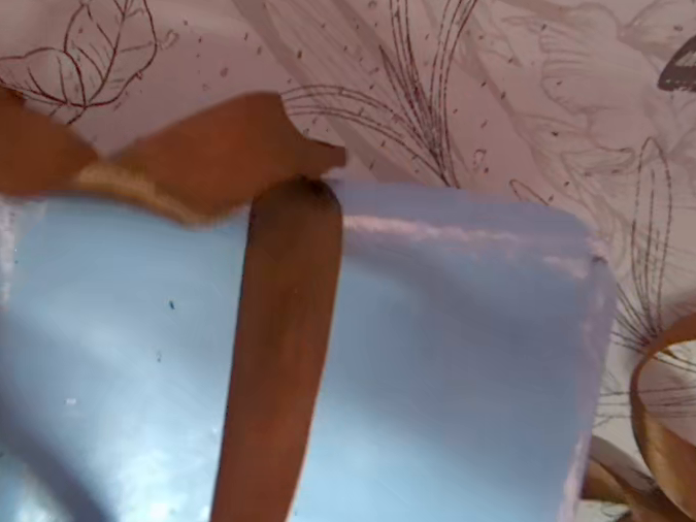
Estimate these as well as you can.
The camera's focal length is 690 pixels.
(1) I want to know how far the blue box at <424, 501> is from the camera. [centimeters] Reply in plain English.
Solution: The blue box at <424, 501> sits 15.0 cm from the camera.
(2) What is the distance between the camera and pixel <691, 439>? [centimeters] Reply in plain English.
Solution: The depth of pixel <691, 439> is 25.2 cm.
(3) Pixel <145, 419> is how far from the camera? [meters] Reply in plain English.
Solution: Looking through the camera, pixel <145, 419> is about 0.144 m away.
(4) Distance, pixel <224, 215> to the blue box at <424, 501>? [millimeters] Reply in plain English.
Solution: distance from pixel <224, 215> to the blue box at <424, 501> is roughly 70 mm
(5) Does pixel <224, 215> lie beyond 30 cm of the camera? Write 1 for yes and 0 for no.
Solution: 0
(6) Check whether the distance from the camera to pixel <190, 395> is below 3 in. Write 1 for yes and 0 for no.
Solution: 0
